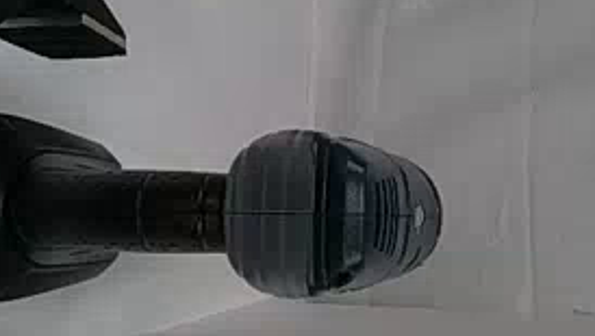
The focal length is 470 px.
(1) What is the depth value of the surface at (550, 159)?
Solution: Somewhere near 807 mm.
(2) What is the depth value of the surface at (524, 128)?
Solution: Somewhere near 828 mm.
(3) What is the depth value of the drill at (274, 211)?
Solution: Somewhere near 109 mm.
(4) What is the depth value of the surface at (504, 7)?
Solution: Somewhere near 887 mm.
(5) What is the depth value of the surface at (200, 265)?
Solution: Somewhere near 396 mm.
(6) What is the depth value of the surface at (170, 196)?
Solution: Somewhere near 147 mm.
